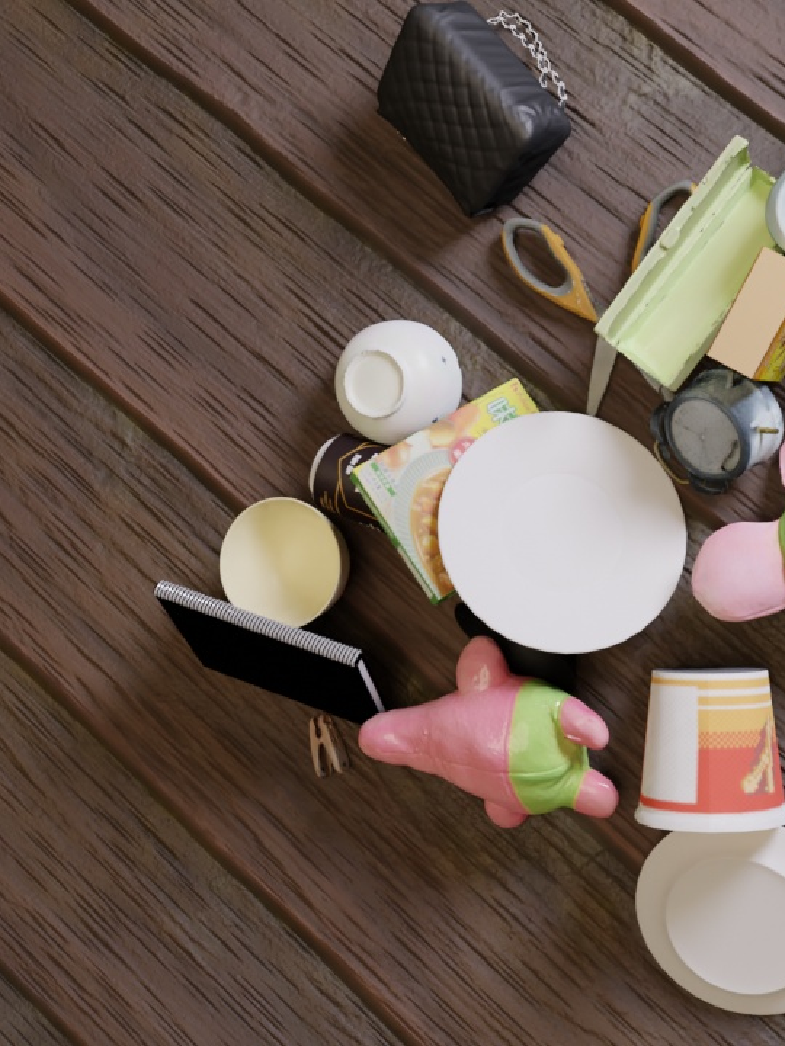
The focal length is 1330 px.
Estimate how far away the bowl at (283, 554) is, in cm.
121.2
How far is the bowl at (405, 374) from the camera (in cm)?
117.5
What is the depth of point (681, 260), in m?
1.02
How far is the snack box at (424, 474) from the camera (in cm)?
112.9
